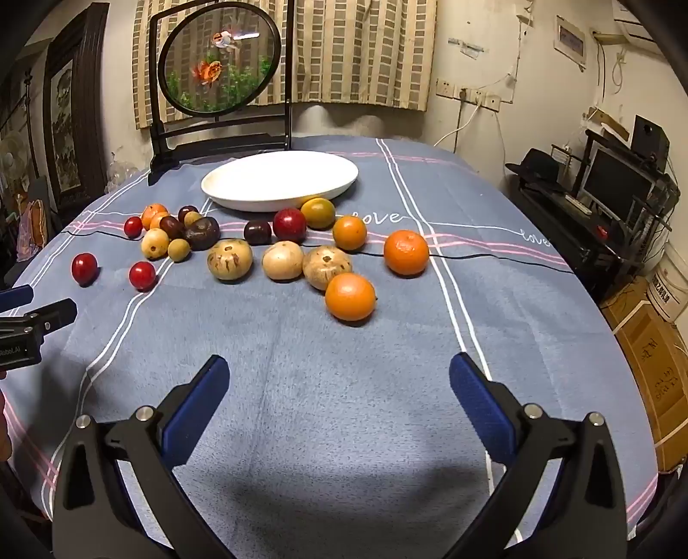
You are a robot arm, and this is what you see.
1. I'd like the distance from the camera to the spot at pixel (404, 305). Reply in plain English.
Depth: 227 mm.
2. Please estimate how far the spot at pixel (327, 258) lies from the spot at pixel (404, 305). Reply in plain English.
It's about 80 mm.
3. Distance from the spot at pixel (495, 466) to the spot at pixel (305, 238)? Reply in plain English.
Around 286 mm, point to point.
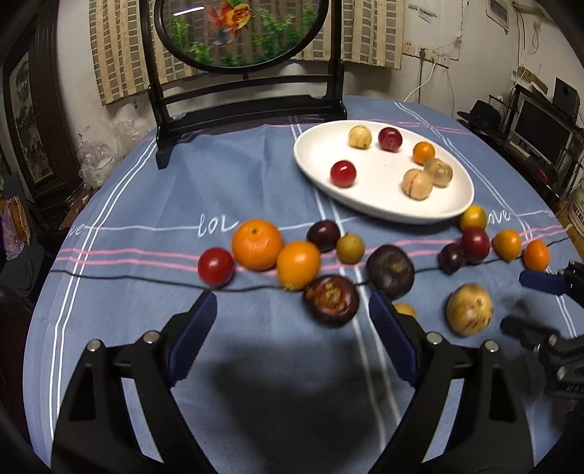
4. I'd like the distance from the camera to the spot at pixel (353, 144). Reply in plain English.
Depth: 322 mm.
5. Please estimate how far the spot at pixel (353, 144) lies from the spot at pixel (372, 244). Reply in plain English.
It's about 189 mm.
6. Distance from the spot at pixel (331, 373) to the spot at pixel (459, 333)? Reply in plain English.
Around 109 mm, point to point.
